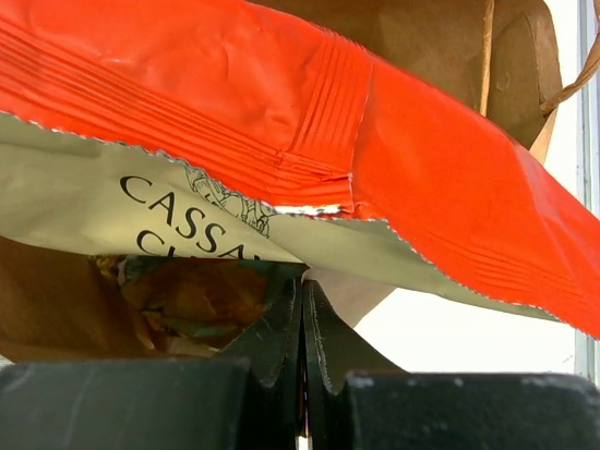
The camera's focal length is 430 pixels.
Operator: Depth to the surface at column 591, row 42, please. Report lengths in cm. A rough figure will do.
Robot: 50 cm
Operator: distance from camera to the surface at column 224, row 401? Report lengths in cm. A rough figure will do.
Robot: 3 cm
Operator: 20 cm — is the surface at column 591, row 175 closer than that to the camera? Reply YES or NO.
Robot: NO
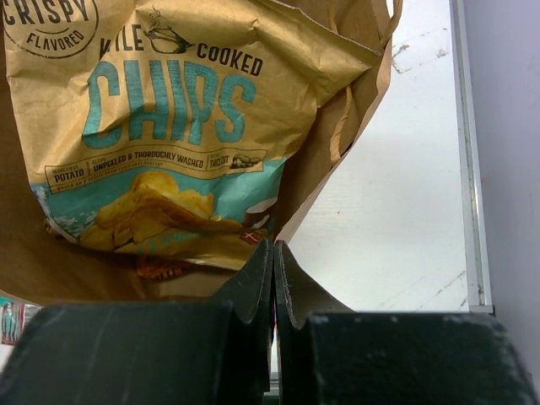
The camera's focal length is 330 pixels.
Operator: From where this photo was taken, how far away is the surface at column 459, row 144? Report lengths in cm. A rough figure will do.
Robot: 48 cm
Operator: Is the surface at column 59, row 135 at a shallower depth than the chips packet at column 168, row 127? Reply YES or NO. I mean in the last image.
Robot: YES
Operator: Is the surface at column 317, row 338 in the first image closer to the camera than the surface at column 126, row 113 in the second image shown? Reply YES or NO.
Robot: YES
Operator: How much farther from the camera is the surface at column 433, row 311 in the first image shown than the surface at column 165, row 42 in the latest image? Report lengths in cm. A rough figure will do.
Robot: 24 cm
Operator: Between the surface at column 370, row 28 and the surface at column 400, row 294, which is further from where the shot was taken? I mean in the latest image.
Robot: the surface at column 400, row 294
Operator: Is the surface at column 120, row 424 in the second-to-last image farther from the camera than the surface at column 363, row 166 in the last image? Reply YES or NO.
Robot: NO
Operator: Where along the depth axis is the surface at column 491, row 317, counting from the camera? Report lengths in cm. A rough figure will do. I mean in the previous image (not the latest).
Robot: 43 cm
